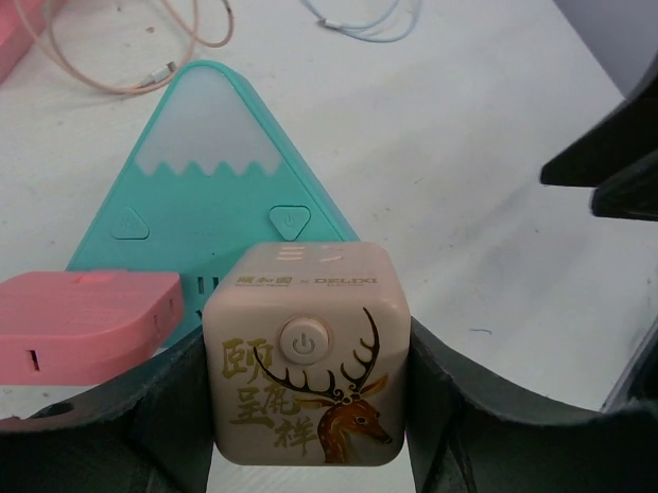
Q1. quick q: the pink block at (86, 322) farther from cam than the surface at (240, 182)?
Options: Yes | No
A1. No

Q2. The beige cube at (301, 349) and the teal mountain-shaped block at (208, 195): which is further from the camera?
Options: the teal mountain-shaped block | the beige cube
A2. the teal mountain-shaped block

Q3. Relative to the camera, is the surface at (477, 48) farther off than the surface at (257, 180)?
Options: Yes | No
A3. Yes

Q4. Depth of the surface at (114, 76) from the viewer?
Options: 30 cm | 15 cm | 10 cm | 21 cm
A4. 30 cm

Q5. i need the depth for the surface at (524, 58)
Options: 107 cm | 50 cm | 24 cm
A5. 50 cm

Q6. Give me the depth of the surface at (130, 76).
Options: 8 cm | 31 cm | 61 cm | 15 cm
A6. 31 cm

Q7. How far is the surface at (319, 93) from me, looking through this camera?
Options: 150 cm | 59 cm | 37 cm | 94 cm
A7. 37 cm

